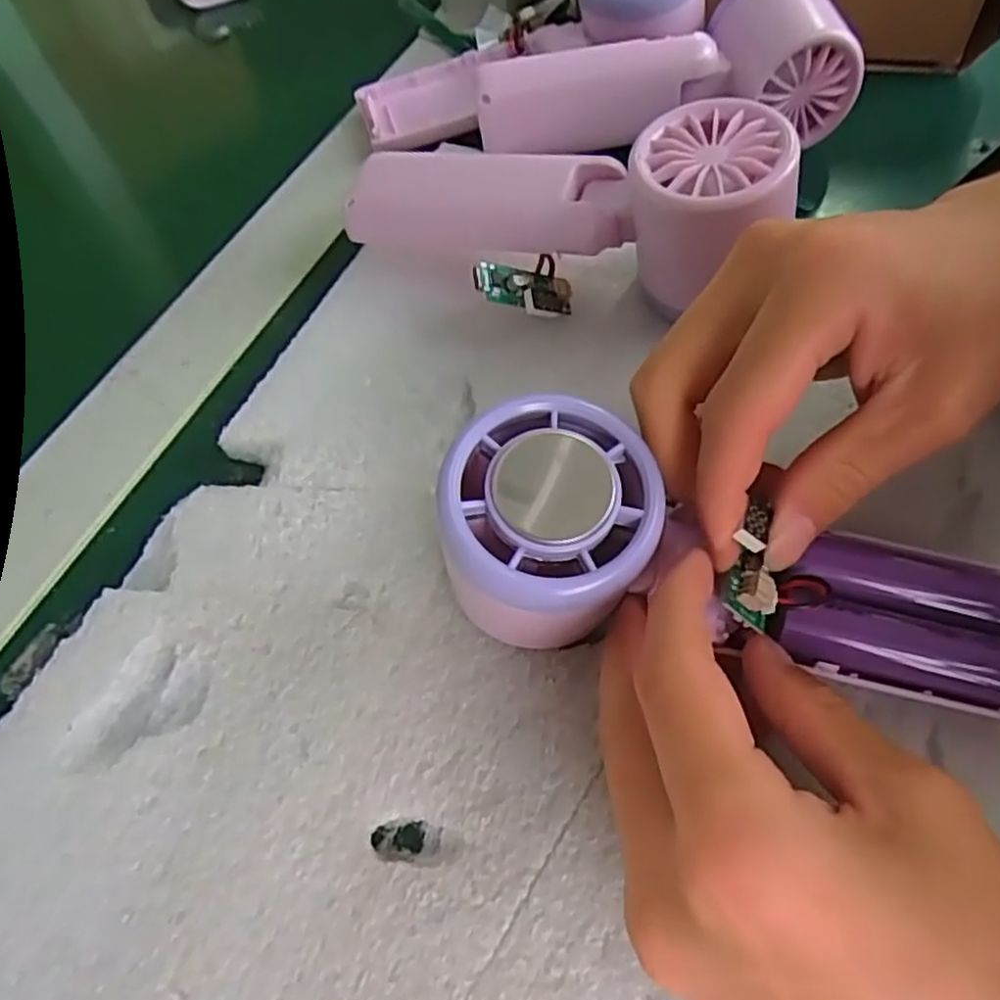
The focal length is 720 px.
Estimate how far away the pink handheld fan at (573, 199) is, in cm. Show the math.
Endpoints: (351, 239), (799, 168)
Actual span ≈ 16.8 cm
Apparent span = √((799 - 351)² + (239 - 168)²) = 454 px
Distance = focal length × actual span / apparent span = 720 × 16.8 / 454 = 26.6 cm
